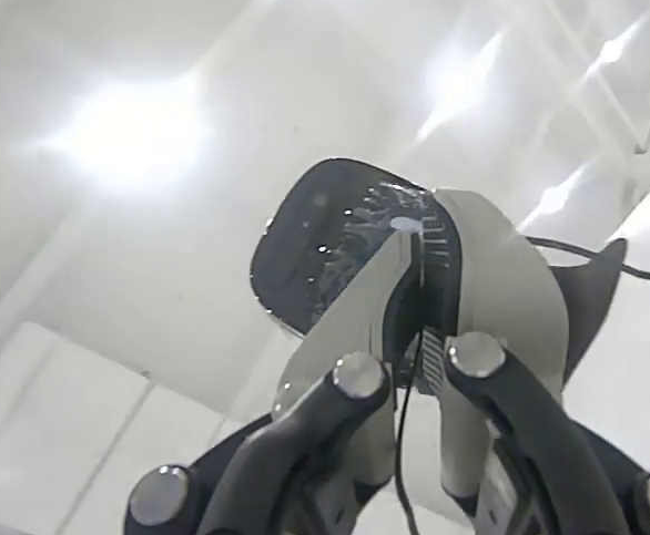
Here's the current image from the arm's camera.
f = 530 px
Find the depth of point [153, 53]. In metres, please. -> 3.75 m
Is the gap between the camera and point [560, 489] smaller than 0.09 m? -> Yes
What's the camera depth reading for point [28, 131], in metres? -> 3.62 m
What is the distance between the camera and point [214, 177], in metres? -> 4.01 m
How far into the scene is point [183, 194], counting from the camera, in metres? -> 4.00 m
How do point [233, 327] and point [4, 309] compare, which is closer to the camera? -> Point [4, 309]
